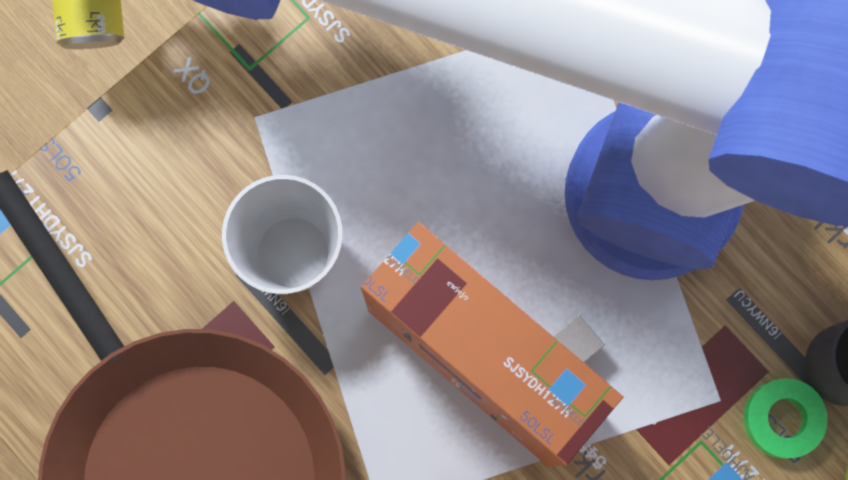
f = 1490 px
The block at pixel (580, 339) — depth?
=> 1.19 m
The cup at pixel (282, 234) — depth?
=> 1.23 m
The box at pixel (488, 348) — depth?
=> 1.06 m
